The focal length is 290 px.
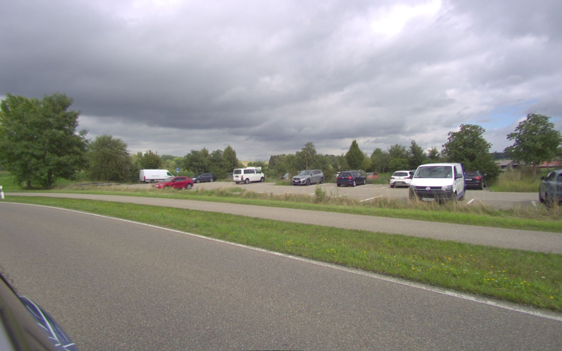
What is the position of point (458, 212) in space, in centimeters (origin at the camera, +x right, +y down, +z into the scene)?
(718, 146, 1151)

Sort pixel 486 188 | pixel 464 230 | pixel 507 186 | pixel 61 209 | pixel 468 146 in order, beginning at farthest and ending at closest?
pixel 468 146
pixel 486 188
pixel 507 186
pixel 61 209
pixel 464 230

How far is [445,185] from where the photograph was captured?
1266 centimetres

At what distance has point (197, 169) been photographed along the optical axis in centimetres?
4765

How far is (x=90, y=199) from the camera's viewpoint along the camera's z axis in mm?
21612

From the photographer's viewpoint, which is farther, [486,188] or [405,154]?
[405,154]

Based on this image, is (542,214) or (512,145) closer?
(542,214)

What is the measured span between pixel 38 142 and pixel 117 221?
31.1 metres

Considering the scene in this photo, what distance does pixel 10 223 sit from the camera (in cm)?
984

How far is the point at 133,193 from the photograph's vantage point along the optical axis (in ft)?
82.3

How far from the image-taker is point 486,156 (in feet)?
81.7

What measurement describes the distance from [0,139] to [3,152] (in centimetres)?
243

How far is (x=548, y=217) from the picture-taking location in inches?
393

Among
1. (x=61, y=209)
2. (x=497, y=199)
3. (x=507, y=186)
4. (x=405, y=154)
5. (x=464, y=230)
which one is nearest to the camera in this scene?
(x=464, y=230)

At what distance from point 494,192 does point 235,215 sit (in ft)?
60.0

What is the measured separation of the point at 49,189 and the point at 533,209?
42.6 m

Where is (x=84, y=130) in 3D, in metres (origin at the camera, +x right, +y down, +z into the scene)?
(-24.51, -5.49, 37.26)

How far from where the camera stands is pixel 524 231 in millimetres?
7788

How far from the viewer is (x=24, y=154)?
31.3m

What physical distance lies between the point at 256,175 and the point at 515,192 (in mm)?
27009

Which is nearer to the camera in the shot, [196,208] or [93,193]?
[196,208]

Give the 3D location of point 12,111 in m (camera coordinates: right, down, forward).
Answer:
(-29.50, -6.82, 32.61)

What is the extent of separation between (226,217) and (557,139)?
22.5 metres
